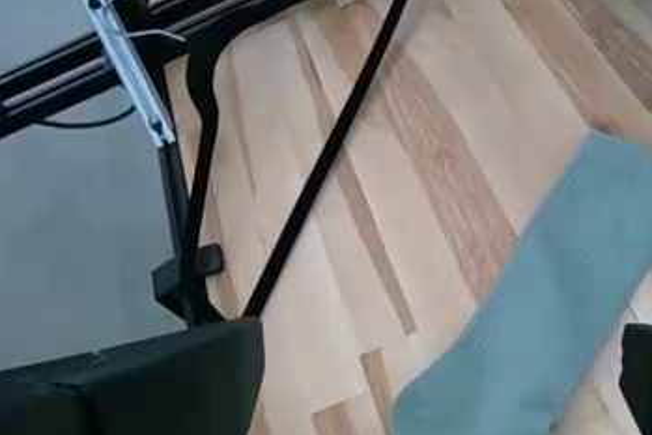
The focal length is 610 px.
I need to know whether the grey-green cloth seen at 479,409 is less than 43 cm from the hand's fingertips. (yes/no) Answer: yes
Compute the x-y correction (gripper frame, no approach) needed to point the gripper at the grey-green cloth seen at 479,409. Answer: right 4.5 cm; down 17.4 cm
